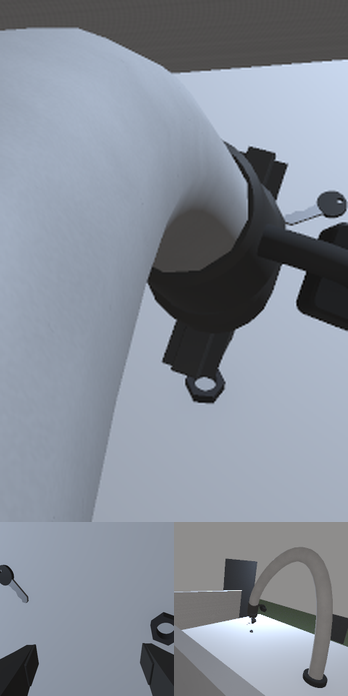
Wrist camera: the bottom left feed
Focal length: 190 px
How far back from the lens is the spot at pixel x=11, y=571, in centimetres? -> 17.5 centimetres
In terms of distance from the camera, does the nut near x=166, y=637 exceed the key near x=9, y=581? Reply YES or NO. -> NO
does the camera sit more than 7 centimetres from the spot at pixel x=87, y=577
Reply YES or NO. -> YES
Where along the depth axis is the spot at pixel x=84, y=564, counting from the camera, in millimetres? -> 148 millimetres
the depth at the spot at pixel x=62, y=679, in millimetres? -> 193 millimetres
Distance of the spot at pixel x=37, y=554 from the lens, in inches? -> 6.3 inches
